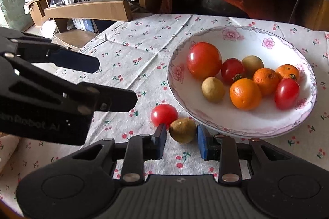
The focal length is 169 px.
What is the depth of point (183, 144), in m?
0.17
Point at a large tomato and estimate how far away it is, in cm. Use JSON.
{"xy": [204, 60], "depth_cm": 18.8}
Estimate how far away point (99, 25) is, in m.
0.63
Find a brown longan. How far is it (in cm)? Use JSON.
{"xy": [183, 130], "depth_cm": 14.2}
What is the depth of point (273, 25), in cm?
26.8
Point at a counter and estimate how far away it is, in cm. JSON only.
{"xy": [138, 40], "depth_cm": 30.7}
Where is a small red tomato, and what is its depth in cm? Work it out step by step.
Position in the image: (164, 115)
Edge pixels: (154, 125), (173, 106)
Apparent size = √((173 - 154)² + (125 - 106)²) = 27 px
Real size ≈ 2.8 cm
Distance = focal length × real size / apparent size = 169 × 2.8 / 27 = 17.5 cm
